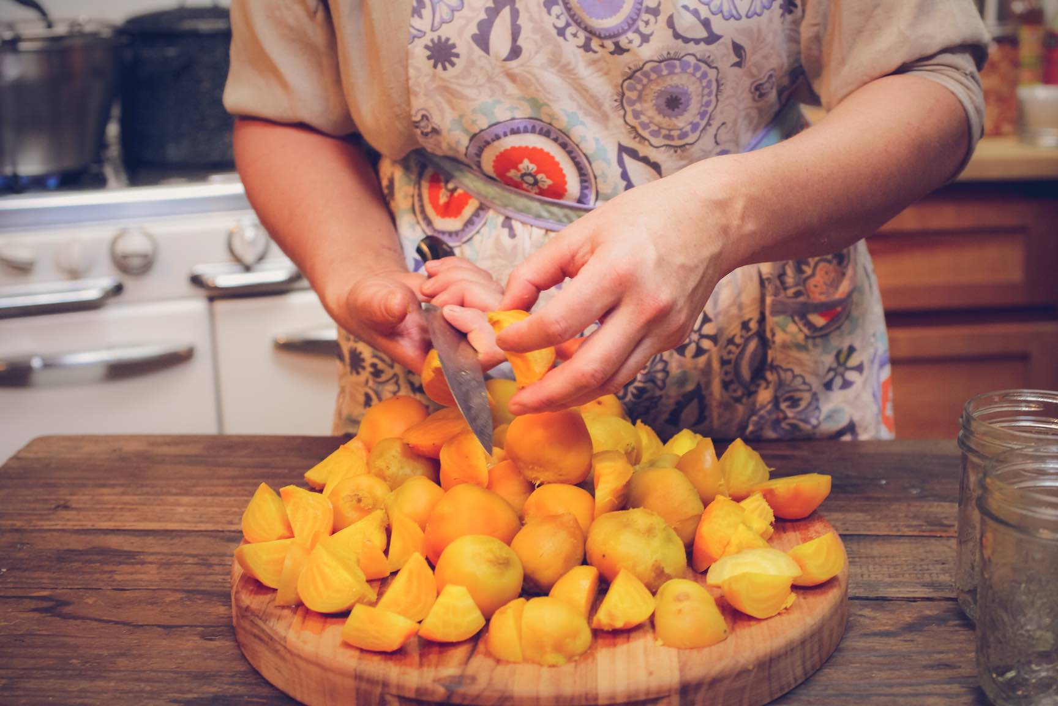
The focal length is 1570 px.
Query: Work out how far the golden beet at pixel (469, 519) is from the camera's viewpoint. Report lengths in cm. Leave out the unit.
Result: 81.8
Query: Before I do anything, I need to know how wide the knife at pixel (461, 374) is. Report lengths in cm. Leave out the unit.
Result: 2.1
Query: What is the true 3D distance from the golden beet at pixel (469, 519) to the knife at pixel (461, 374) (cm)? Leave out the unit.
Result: 8.9
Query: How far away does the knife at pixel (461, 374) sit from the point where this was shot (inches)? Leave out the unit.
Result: 34.1
